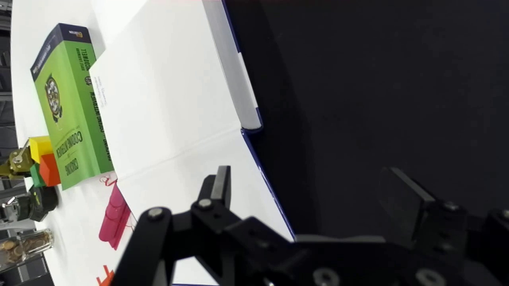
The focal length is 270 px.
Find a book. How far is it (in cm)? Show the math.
Position in the image: (66, 57)
Endpoints: (53, 29), (92, 176)
Span in pixels = sqrt((92 - 53)**2 + (176 - 29)**2) = 152 px
Actual span ~ 25.2 cm
Distance = focal length * actual span / span in pixels = 270 * 25.2 / 152 = 44.8 cm
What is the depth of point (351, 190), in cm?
23.4
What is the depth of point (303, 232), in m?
0.270
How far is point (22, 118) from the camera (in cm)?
78.1
